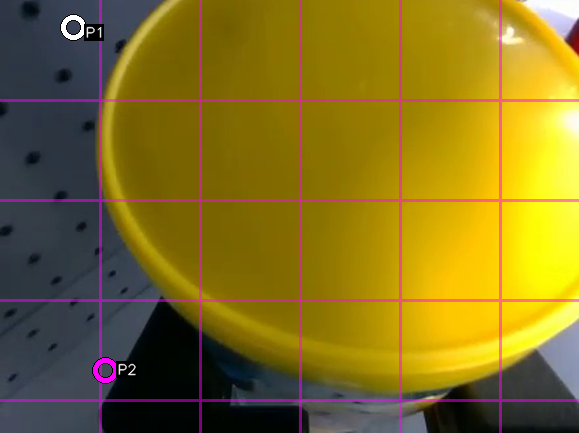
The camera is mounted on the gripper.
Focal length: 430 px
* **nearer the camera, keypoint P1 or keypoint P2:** keypoint P1
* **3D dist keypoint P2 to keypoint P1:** 0.193 metres
